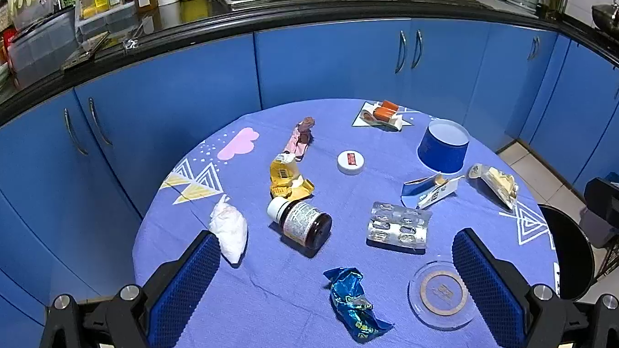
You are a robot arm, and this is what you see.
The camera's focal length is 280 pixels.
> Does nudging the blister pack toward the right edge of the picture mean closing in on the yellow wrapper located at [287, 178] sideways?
No.
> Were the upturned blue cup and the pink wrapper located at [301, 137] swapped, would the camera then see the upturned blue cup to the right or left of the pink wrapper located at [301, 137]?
Left.
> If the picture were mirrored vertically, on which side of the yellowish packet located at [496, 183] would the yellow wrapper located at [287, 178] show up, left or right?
Left.
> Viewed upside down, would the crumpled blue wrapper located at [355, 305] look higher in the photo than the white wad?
Yes.
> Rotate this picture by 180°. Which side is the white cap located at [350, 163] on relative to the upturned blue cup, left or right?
Right.
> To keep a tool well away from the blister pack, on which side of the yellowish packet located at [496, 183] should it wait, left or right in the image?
Right.
